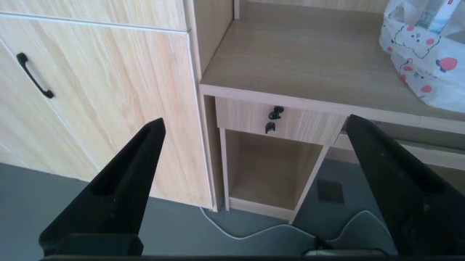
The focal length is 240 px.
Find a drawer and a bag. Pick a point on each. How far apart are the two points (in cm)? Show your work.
Drawer: pixel (307, 126), depth ≈ 55.2 cm
Bag: pixel (426, 53), depth ≈ 44.7 cm
Gap across the image ≈ 23.8 cm
Depth gap = 55.2 - 44.7 = 10.5 cm
Total distance = √(gap across the image² + depth gap²) = √(23.8² + 10.5²) = 26.0 cm
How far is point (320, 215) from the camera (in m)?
1.060
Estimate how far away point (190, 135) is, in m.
0.650
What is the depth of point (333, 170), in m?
1.176
